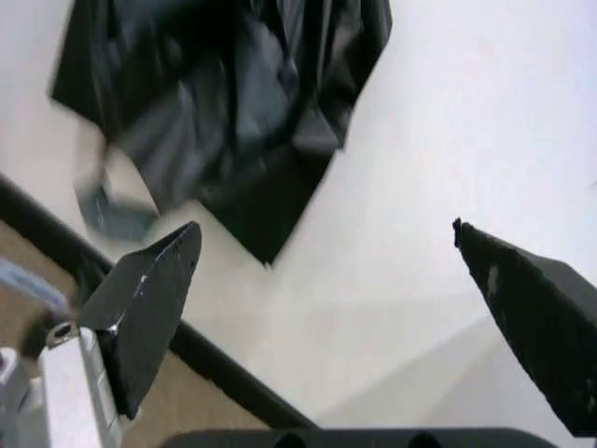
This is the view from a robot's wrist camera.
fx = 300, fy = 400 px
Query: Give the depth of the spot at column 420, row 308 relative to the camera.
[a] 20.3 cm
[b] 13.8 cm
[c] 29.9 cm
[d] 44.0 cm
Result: [d] 44.0 cm
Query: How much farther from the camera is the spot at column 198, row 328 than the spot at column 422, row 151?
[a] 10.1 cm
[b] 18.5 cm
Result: [a] 10.1 cm
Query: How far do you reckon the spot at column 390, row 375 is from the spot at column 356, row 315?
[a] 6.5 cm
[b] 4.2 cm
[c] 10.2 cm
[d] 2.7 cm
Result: [c] 10.2 cm
